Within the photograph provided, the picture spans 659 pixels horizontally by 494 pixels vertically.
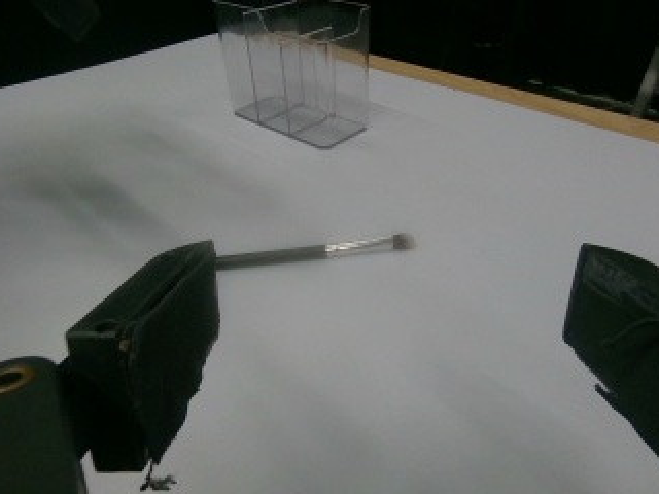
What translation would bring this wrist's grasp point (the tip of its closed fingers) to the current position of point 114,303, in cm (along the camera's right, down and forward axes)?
(-4.7, 0.2, -4.1)

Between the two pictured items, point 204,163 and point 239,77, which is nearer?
point 204,163

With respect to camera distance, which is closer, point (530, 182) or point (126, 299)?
point (126, 299)

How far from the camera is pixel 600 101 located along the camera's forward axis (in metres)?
1.964

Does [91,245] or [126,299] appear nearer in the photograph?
[126,299]

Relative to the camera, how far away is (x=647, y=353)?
0.068 metres

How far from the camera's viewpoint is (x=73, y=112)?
0.460 m

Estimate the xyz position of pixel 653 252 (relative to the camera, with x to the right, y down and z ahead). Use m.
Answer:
(0.193, 0.003, 0.257)

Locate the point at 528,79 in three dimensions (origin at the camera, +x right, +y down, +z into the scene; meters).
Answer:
(0.981, -0.827, 2.158)

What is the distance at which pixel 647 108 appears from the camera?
1.425m

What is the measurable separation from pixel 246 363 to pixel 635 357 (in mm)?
172

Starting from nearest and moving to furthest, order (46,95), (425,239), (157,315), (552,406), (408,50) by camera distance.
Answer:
1. (157,315)
2. (552,406)
3. (425,239)
4. (46,95)
5. (408,50)

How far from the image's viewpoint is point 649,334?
67mm

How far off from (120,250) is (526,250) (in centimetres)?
24.9

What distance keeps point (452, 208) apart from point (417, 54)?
156.8 centimetres

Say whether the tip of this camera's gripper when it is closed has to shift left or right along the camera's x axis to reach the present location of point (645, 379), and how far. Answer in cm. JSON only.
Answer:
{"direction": "right", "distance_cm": 3.7}

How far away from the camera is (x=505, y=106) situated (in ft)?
1.430

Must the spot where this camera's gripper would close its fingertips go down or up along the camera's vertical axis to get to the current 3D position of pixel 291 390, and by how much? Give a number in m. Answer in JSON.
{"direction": "down", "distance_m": 0.057}

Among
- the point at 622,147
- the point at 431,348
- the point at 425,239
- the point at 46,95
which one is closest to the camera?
the point at 431,348

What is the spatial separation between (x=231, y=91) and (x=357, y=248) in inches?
9.26

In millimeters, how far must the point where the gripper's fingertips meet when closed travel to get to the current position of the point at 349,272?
146

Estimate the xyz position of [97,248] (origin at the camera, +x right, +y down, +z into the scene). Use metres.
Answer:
(-0.145, 0.001, 0.287)

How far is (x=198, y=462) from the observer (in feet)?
0.582

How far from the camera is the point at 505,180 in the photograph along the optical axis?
0.327 meters

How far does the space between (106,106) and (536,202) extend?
0.425 meters

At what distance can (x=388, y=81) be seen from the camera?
49.7cm

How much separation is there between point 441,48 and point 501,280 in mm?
1576
